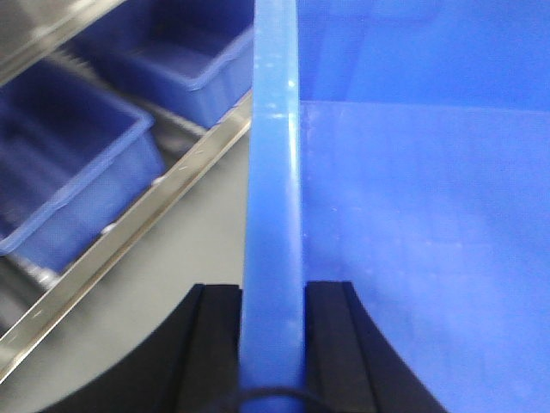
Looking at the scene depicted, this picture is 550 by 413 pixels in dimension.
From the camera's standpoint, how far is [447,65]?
12.02 inches

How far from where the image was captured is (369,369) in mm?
79

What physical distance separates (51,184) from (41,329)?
1.138 feet

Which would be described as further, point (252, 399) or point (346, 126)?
point (346, 126)

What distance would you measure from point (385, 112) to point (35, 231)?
2.330 ft

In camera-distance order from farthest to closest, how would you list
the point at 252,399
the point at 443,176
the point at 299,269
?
the point at 443,176, the point at 299,269, the point at 252,399

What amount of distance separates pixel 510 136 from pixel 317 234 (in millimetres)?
167

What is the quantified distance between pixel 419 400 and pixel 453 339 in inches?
8.48

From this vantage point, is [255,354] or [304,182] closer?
[255,354]

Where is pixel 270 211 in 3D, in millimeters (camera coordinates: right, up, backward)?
(1, -6, -98)

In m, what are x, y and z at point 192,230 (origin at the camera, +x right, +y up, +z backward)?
(-0.203, -0.121, -1.200)

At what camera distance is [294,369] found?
90 millimetres

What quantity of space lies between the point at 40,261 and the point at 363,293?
0.786 meters

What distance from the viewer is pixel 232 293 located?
105 mm

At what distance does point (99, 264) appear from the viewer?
1.038 m

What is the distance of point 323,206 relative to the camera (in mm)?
301

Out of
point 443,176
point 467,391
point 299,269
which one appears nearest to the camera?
point 299,269

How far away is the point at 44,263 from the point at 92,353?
0.289 metres

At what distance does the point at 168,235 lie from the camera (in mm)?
1180

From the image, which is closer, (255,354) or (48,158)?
(255,354)

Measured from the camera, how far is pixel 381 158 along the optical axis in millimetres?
308

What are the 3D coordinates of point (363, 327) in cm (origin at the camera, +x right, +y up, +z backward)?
(2.1, -3.0, -9.3)

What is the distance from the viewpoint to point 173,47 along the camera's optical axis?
52.20 inches
